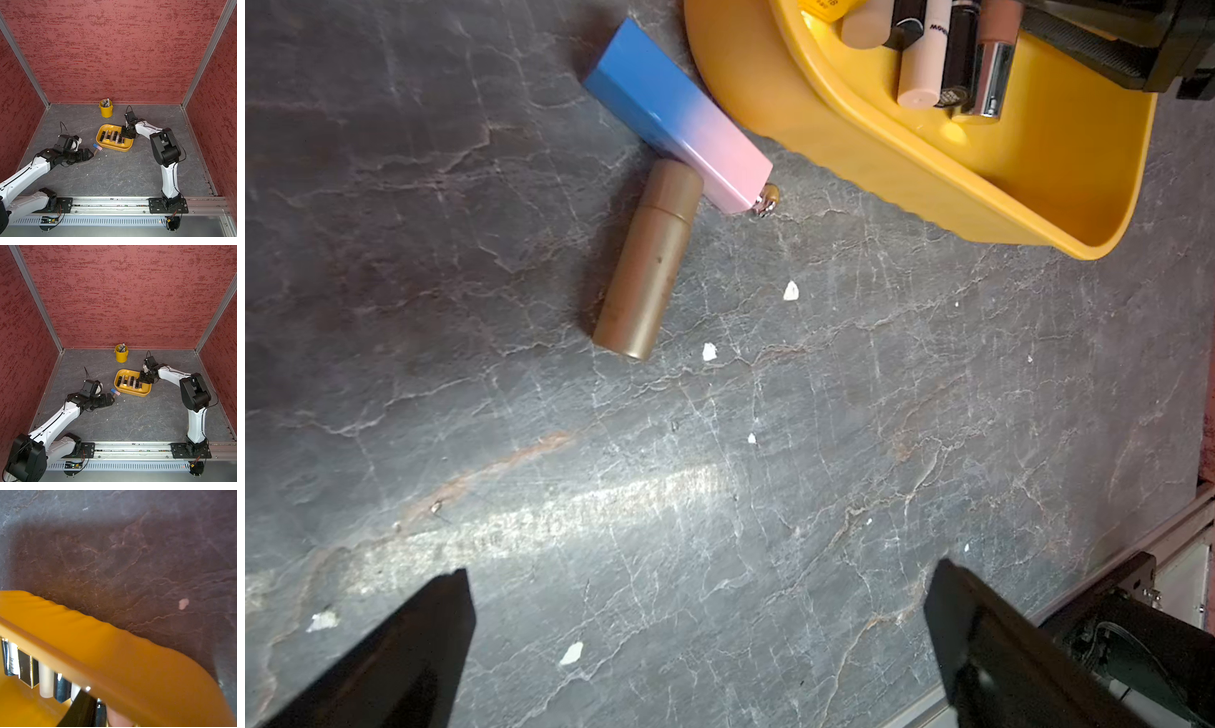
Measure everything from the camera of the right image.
Up/down to aim the jaws at the blue-to-pink square-sided lipstick case at 678,115 (camera frame) - up
hand-frame displacement to the dull gold cylindrical tube at 650,259 - left by 2 cm; up by 3 cm; forward by 9 cm
the blue-to-pink square-sided lipstick case at 678,115 ahead of fingertips along the gripper's pointing direction - 11 cm
